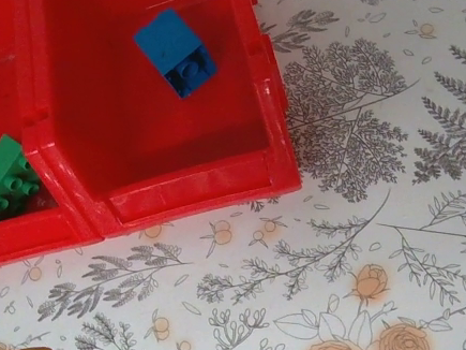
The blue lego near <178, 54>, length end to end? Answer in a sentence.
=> Physically, the blue lego near <178, 54> is about 48 mm in length.
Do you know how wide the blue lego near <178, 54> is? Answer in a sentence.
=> The physical width of the blue lego near <178, 54> comes out to 31 mm.
